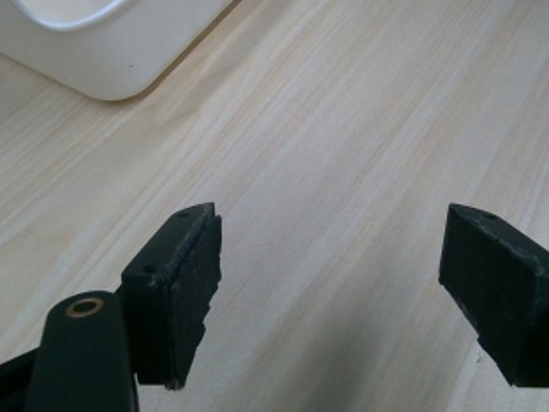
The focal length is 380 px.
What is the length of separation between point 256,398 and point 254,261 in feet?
0.160

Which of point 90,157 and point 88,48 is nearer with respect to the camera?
point 88,48

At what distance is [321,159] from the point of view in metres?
0.170

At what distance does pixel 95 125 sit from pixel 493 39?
8.20 inches

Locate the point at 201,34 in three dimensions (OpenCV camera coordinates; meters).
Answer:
(-0.041, -0.097, 0.217)

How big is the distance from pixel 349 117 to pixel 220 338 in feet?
0.370

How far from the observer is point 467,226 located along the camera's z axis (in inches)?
3.42

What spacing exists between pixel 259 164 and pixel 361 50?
86 millimetres

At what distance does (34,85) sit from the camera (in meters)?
0.213

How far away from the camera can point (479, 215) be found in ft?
0.291

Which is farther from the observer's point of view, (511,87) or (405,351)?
(511,87)

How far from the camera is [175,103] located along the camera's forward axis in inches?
7.69

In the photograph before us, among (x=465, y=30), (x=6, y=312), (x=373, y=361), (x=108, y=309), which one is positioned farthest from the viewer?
(x=465, y=30)

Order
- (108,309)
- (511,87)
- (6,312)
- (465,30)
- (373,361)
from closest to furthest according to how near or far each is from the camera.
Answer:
(108,309) < (373,361) < (6,312) < (511,87) < (465,30)

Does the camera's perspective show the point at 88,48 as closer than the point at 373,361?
No

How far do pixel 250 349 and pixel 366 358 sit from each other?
4.1 cm

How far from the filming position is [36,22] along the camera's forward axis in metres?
0.147

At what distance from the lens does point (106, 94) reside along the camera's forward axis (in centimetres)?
18.6

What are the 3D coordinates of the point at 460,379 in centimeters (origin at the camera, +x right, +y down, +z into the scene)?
(6.2, 5.8, 12.4)

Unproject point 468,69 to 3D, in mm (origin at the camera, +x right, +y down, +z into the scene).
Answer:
(97, -68, 184)

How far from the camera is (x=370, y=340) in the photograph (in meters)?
0.133

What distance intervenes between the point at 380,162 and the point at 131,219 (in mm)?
111

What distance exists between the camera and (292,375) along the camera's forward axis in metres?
0.131
